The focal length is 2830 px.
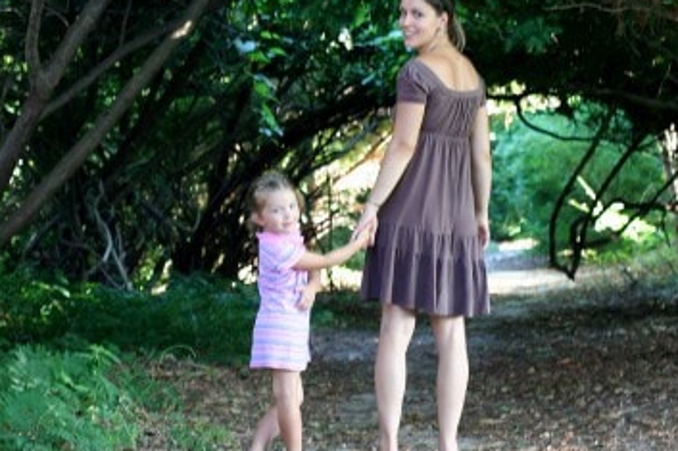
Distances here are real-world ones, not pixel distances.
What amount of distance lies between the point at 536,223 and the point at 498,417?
31.6 m

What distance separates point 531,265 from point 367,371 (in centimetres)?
2242

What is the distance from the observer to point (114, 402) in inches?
507

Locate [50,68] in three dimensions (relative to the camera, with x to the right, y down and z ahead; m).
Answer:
(-1.66, -0.91, 16.32)

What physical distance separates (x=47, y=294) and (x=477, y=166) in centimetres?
567

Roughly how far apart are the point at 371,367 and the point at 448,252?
6506 millimetres

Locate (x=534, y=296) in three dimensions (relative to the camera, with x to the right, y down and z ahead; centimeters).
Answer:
(199, 72, 2875)

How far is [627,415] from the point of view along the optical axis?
1330 cm

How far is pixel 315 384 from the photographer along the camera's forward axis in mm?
16387

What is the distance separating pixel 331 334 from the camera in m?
21.0

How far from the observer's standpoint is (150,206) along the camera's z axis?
23.7 metres

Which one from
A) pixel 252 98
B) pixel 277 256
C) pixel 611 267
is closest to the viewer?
pixel 277 256

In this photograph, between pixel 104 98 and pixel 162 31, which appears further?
pixel 104 98

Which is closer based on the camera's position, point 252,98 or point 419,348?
point 419,348

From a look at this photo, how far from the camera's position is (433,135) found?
1147cm

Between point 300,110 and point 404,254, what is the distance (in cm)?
1284

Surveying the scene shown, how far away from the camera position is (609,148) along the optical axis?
40.1 metres

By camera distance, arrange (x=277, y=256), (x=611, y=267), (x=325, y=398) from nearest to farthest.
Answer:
(x=277, y=256) < (x=325, y=398) < (x=611, y=267)

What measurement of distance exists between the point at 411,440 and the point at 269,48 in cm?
895

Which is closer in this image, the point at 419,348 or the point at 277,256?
the point at 277,256

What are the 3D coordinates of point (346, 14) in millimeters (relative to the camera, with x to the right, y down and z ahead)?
(36, -996, 13346)

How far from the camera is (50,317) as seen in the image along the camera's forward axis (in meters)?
16.5

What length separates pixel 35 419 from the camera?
11115 millimetres
